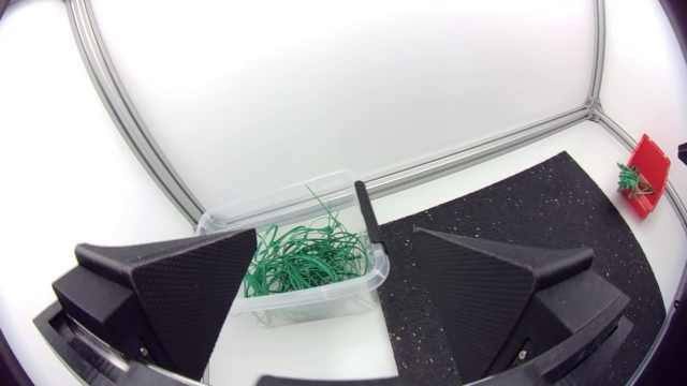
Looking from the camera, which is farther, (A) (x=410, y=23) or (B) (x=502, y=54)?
(B) (x=502, y=54)

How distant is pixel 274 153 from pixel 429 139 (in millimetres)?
343

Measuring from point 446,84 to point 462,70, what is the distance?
50 millimetres

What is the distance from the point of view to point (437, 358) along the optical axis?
0.252 m

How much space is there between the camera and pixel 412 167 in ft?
1.738

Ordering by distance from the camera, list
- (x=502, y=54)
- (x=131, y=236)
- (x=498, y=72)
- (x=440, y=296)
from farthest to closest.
(x=498, y=72) > (x=502, y=54) > (x=131, y=236) > (x=440, y=296)

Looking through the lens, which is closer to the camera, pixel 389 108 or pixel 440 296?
pixel 440 296

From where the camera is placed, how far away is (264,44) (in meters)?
0.349

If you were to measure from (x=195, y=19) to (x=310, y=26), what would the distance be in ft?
0.644

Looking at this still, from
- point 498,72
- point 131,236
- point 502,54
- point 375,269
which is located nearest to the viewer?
point 375,269

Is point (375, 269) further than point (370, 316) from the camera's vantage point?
No

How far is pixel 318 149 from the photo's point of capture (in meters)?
0.496

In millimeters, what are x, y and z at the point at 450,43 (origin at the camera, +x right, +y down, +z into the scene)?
(227, -255, 383)

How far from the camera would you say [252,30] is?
330 mm

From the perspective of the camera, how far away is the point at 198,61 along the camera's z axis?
343 mm

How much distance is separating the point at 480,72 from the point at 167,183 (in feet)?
2.361

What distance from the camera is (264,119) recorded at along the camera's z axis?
0.436m

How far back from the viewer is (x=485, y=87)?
451 mm

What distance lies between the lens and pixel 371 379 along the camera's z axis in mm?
263

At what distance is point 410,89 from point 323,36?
0.196 meters

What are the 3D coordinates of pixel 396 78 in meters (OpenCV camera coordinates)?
(0.119, -0.181, 0.422)

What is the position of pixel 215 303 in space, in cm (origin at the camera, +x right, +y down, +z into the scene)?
(-4.1, 4.5, 7.0)

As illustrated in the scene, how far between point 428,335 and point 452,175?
0.363 metres
